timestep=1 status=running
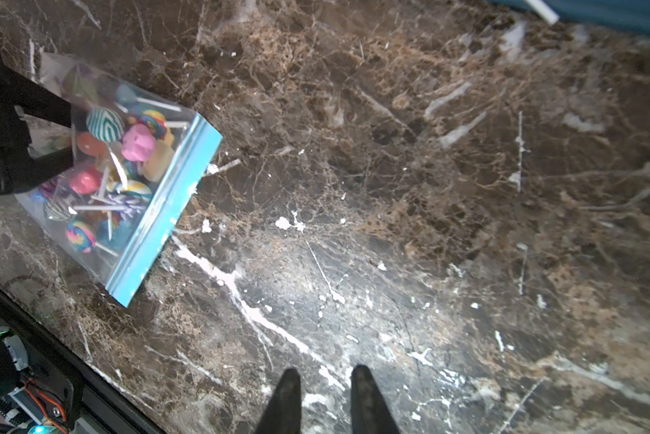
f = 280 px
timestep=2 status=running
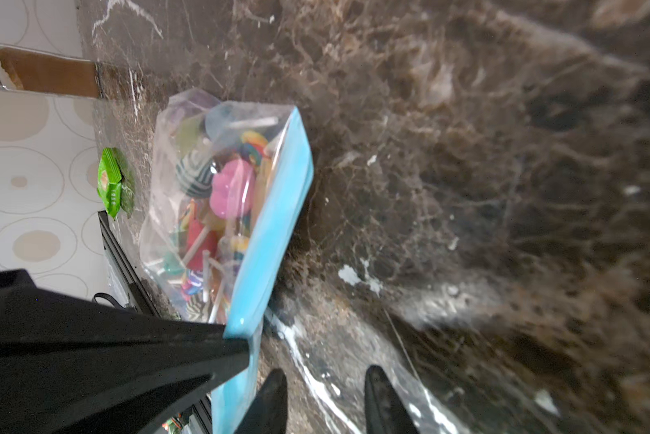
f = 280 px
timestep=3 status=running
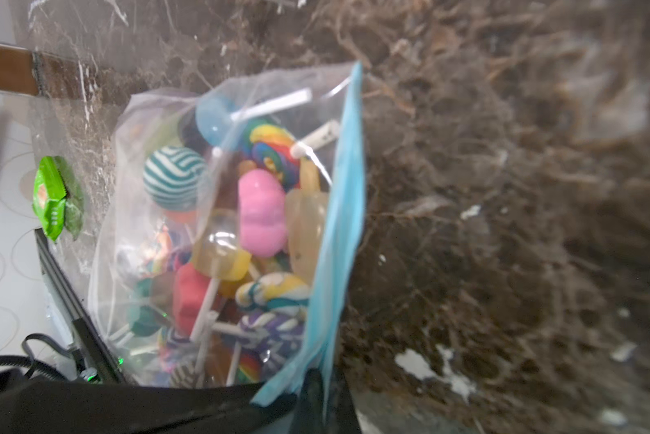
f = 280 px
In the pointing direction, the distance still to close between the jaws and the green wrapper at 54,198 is 196 millimeters.
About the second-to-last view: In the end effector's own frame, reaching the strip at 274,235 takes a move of 18 millimeters to the left, 42 millimeters up and 21 millimeters forward.
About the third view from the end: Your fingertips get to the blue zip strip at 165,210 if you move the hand 124 millimeters to the left, 2 millimeters up and 129 millimeters forward.
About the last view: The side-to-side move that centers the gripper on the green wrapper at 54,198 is 277 millimeters to the left.
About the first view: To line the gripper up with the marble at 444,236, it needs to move 63 millimeters to the right.
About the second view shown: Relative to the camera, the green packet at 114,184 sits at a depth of 347 millimeters.
